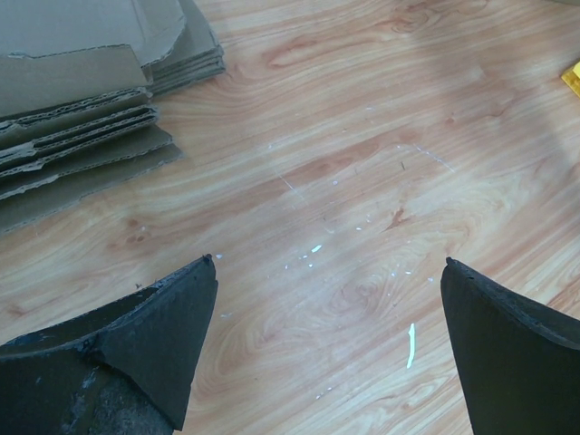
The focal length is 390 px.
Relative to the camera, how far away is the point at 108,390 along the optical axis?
0.080 metres

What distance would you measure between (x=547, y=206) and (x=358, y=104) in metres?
0.215

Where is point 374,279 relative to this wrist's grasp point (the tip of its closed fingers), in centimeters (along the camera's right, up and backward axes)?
(5.1, -2.9, -15.0)

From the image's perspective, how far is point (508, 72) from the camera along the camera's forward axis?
0.377m

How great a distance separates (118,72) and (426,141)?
0.246 m

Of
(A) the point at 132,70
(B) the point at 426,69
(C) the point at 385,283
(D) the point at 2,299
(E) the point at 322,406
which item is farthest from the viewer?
(B) the point at 426,69

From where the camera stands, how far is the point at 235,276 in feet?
0.897

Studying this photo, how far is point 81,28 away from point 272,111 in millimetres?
129

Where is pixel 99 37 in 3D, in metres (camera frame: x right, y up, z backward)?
(-0.103, 0.098, -0.225)

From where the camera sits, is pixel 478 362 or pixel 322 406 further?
pixel 322 406

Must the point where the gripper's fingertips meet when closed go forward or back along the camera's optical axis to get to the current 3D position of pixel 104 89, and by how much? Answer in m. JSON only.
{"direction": "forward", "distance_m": 0.047}

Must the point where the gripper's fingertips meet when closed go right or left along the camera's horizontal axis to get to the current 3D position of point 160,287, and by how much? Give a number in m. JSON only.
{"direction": "left", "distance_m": 0.050}

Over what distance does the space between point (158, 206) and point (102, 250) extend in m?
0.043

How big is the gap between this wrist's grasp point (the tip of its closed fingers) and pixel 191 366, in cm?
5.8

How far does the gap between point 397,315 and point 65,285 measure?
0.226m

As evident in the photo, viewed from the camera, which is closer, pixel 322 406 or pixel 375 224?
pixel 322 406

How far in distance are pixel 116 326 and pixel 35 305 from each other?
194 mm

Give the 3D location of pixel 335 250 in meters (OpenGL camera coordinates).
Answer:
(0.035, -0.025, -0.295)

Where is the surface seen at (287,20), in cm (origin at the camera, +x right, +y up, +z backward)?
(-0.1, 16.1, -32.2)

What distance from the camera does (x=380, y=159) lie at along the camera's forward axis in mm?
319

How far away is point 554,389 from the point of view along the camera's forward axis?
70mm

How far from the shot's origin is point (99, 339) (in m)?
0.079

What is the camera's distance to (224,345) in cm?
26.3

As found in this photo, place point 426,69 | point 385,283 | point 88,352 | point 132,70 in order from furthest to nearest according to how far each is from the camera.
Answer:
1. point 426,69
2. point 385,283
3. point 132,70
4. point 88,352

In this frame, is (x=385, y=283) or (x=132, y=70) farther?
(x=385, y=283)

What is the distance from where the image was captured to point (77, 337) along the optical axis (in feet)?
0.260

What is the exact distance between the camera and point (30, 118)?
0.189 metres
